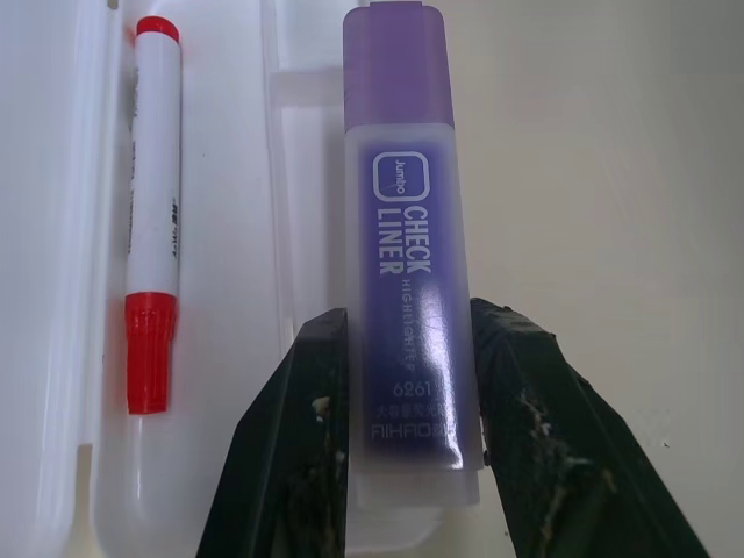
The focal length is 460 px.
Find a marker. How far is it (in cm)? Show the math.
Pixel: (154, 234)
Edges: (132, 214), (178, 216)
Size in pixels = √((178 − 132)² + (216 − 214)²) = 46 px
Real size ≈ 1.3 cm
Depth = focal length × real size ÷ size in pixels = 460 × 1.3 ÷ 46 = 13.0 cm
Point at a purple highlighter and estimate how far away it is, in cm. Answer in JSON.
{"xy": [407, 234], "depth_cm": 9.3}
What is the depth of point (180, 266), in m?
0.146
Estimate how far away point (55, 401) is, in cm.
12.6
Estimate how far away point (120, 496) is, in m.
0.127
